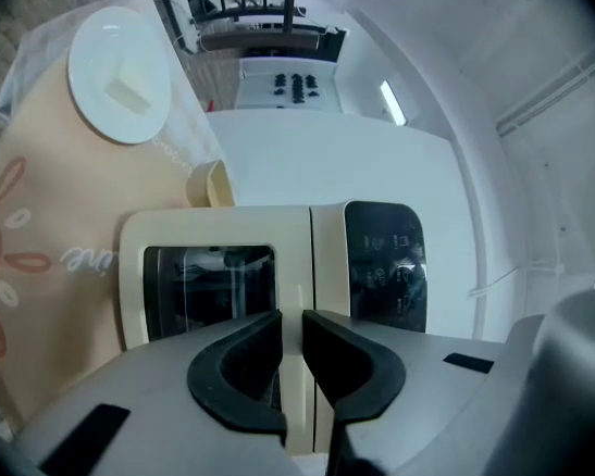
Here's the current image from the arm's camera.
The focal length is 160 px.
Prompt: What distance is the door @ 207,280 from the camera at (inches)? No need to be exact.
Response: Looks like 5 in.

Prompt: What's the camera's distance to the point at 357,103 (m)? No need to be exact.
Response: Depth: 2.57 m.

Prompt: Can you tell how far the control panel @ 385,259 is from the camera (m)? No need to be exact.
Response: I'd say 0.11 m.

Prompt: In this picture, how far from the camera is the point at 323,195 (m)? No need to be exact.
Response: About 0.66 m.

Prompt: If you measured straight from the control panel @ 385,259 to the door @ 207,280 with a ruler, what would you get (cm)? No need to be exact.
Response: It comes to 13 cm.

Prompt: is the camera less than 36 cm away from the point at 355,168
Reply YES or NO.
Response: NO

